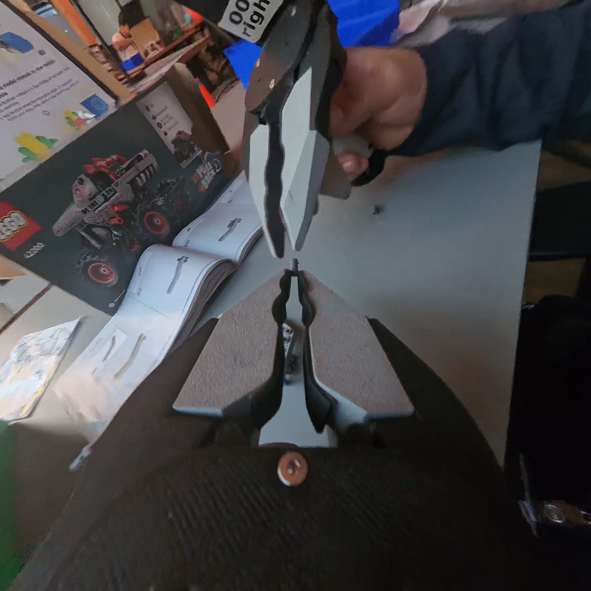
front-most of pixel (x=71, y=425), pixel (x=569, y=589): pixel (x=569, y=589)
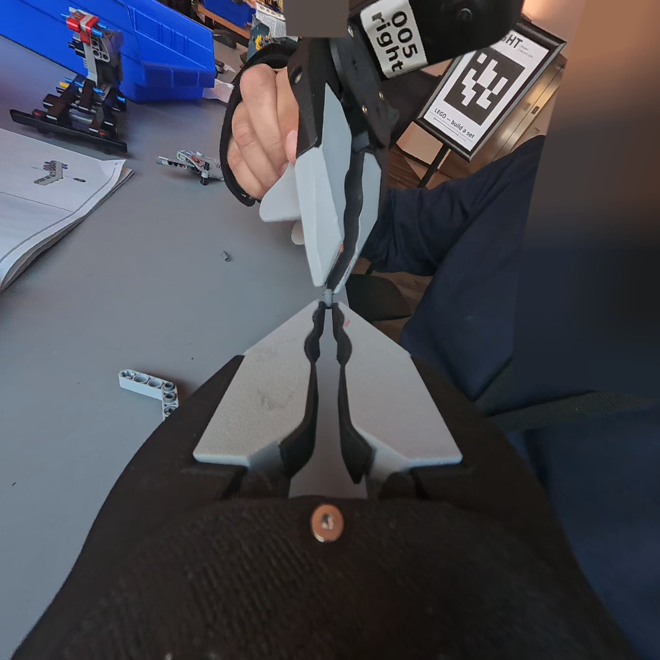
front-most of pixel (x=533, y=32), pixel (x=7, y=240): pixel (x=7, y=240)
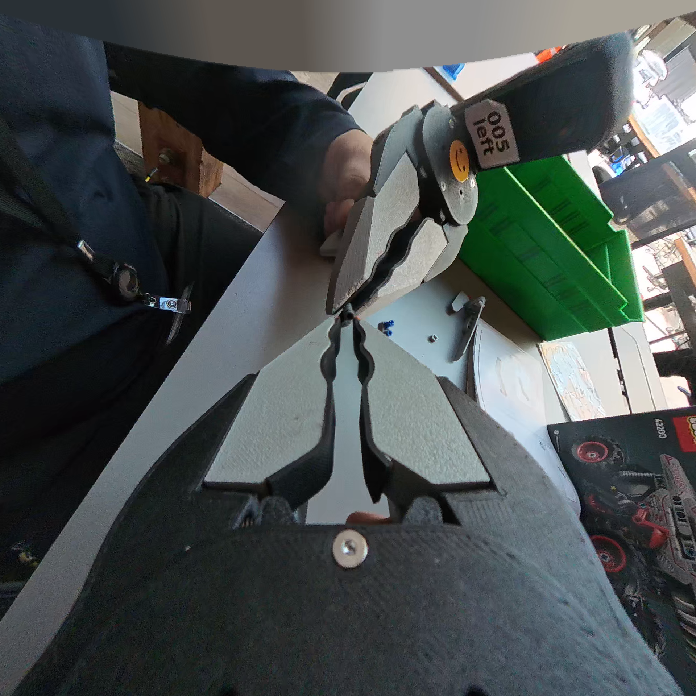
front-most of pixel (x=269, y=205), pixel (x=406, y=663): pixel (x=406, y=663)
